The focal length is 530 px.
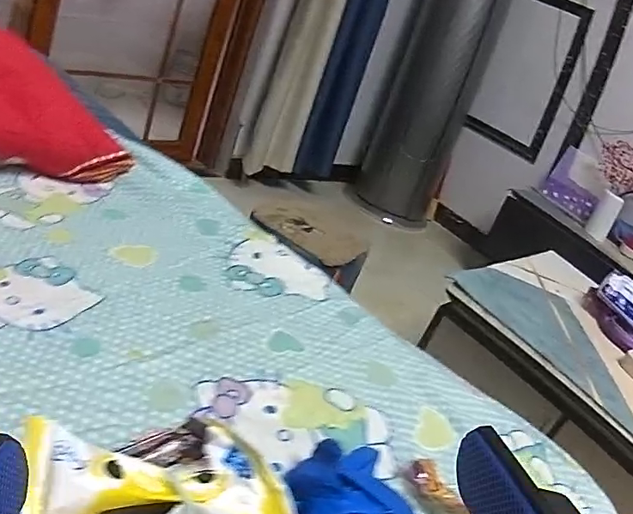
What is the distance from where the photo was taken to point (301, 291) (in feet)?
1.350

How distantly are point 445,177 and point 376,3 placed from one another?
991 mm

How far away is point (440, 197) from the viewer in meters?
2.714

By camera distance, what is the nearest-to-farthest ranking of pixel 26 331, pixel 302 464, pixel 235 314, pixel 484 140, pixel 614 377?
1. pixel 302 464
2. pixel 26 331
3. pixel 235 314
4. pixel 614 377
5. pixel 484 140

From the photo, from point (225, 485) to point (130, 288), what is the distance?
0.589 feet

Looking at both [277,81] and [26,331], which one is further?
[277,81]

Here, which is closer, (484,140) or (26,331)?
(26,331)

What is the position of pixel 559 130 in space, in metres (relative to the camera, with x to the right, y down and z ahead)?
(1.150, -0.601, 2.251)

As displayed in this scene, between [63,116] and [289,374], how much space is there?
294 mm

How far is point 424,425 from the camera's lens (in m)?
0.323

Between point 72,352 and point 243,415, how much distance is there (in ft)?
0.328

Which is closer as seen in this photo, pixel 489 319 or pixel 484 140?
pixel 489 319

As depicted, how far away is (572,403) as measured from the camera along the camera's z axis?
0.786 m

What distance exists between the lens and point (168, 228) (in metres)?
0.426

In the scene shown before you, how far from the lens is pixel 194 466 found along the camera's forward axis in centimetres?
19.4

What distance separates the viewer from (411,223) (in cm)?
254.6

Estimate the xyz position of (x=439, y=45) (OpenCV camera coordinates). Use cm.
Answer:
(56.9, -93.9, 219.6)

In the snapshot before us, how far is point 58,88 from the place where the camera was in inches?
16.08

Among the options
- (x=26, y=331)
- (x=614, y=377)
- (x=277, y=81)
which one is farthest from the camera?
(x=277, y=81)

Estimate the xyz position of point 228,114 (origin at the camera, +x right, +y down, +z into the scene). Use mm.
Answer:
(-358, -604, 2154)

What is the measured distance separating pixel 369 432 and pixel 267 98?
6.316 ft

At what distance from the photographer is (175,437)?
22.0 cm

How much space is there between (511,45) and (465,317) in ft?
6.289
